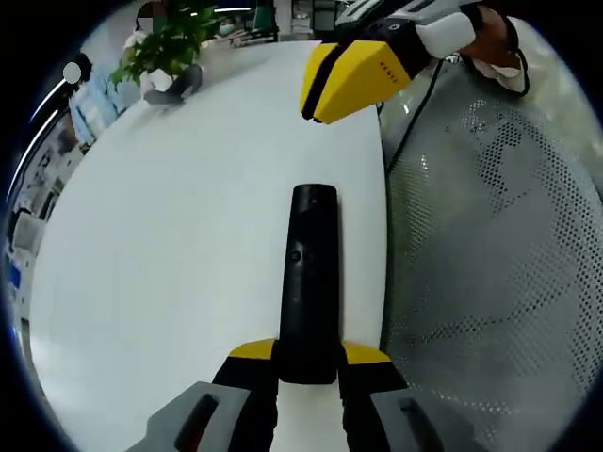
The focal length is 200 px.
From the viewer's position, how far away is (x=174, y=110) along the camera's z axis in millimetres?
305

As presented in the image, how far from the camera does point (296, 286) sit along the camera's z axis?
0.12m

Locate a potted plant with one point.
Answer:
(165, 47)

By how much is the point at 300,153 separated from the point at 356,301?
16.1 cm

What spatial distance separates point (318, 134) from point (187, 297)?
0.23 m

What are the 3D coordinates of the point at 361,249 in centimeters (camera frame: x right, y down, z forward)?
(3.9, 0.5, 15.4)

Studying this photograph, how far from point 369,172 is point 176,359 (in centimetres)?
25.0

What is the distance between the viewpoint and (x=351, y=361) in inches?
3.14

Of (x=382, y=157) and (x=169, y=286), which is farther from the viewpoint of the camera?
(x=382, y=157)

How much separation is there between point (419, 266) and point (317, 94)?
0.15 m

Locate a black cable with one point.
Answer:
(411, 125)

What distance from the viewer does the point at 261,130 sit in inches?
8.99

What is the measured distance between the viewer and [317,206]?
13.9cm

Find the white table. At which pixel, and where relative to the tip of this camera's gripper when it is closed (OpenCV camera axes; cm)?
(171, 245), offset (-13.3, -4.8, 3.2)

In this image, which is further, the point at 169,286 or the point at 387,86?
the point at 169,286

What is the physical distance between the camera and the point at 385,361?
7.6 cm

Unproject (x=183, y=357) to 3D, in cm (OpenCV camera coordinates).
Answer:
(-10.3, 9.2, 11.4)

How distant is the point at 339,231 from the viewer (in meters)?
0.16

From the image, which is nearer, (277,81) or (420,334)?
(420,334)

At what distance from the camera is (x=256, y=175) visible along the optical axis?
190mm

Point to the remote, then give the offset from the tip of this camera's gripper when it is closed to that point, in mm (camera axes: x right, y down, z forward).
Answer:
(309, 273), offset (1, -31, -2)
